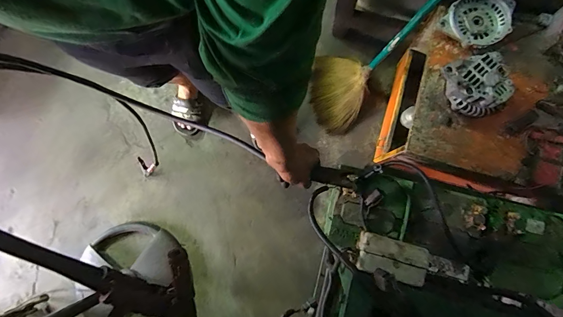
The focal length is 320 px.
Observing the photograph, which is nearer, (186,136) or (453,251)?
(453,251)

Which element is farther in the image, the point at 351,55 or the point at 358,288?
the point at 351,55

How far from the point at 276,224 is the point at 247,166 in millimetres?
254

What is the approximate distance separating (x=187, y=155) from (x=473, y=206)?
1.04 m

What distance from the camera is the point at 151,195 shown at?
51.53 inches

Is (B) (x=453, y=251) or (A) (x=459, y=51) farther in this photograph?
(A) (x=459, y=51)

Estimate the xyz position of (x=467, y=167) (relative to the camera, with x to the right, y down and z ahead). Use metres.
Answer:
(0.450, 0.021, 0.759)

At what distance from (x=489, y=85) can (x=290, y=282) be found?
92.6 cm

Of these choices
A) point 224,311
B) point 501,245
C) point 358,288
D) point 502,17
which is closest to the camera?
point 358,288

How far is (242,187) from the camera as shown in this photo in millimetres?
1289

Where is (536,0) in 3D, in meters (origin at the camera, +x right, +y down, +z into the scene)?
(0.614, -0.380, 0.725)

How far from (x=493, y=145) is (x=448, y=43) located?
276 mm

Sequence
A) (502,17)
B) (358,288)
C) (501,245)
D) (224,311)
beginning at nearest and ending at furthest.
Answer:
(358,288), (501,245), (502,17), (224,311)

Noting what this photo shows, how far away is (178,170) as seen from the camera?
132.0 cm

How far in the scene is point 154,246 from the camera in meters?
1.25

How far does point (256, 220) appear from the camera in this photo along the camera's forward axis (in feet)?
4.17

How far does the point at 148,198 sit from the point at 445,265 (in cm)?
108.4

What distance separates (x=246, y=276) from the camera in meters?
1.23

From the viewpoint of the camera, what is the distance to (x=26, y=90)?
1.45m

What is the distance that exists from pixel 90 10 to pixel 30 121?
4.703 ft

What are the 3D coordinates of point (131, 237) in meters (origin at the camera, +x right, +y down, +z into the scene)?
(-0.567, 0.296, 1.280)

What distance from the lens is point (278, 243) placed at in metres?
1.25

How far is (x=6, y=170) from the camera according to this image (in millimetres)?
1393
